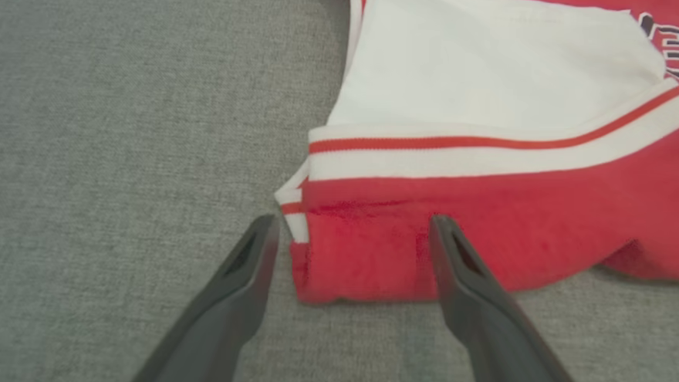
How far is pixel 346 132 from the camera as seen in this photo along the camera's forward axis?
0.386 ft

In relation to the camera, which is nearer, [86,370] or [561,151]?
[86,370]

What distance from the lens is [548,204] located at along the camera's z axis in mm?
120

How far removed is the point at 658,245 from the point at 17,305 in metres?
0.200

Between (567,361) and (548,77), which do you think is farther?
(548,77)

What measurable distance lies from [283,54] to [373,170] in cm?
8.1

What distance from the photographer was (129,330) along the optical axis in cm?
10.6

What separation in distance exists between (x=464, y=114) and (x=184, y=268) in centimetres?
11.1

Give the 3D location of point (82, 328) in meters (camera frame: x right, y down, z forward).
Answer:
(-0.074, 0.040, 0.105)

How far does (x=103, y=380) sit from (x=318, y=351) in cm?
6.0

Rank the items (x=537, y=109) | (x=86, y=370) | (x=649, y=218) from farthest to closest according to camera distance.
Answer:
(x=537, y=109) → (x=649, y=218) → (x=86, y=370)

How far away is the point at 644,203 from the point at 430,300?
3.28 inches

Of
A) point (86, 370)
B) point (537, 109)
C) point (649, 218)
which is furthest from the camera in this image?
point (537, 109)

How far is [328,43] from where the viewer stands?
17.0 centimetres

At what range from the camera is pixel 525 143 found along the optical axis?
0.424 ft

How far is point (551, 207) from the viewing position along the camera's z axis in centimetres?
12.0

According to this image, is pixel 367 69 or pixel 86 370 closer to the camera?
pixel 86 370

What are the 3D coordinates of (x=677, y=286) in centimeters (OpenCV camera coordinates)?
(11.7, 3.3, 12.4)

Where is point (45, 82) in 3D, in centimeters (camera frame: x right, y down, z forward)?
(-11.8, -4.4, 15.0)

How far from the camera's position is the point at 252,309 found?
82 millimetres

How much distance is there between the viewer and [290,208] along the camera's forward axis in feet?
0.396

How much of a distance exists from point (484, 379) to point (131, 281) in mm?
100

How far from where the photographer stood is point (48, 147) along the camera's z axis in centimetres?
13.3
